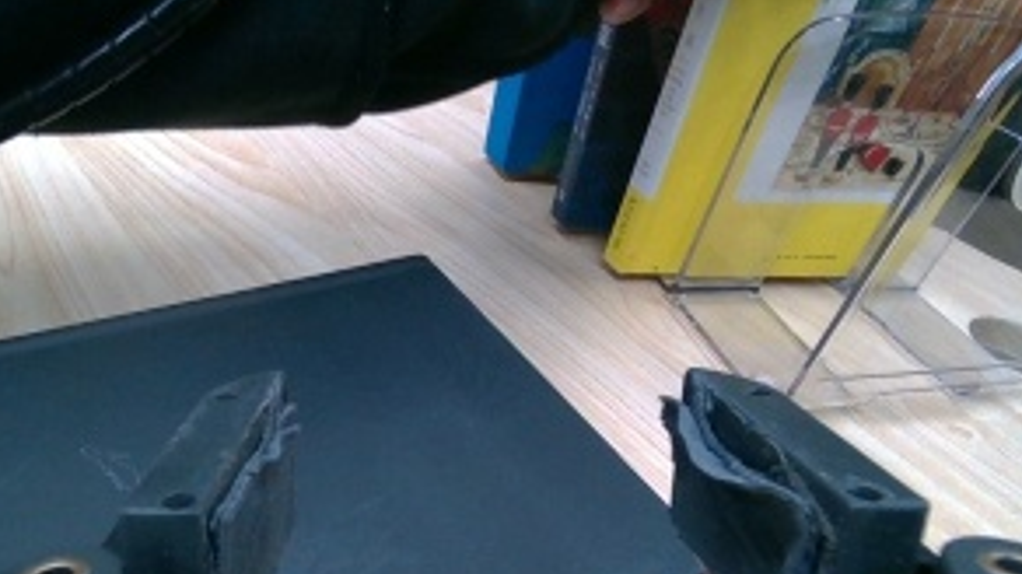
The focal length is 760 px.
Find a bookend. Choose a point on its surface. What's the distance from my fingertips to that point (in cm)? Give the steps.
Where the fingertips would meet: pixel (482, 415), depth ≈ 11.2 cm
Bookend: pixel (999, 166), depth ≈ 22.8 cm
Forward = object depth - fingertip depth = 22.8 - 11.2 = 11.6 cm
Right of the fingertips ≈ 16.5 cm
Down from the fingertips ≈ -6.8 cm
Total distance = √(forward² + right² + down²) = √(11.6² + 16.5² + (-6.8)²) = 21.3 cm
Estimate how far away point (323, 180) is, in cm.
38.0
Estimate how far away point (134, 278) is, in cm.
29.7
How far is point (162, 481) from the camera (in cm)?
7.2
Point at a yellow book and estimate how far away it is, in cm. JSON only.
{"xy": [862, 96], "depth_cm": 30.2}
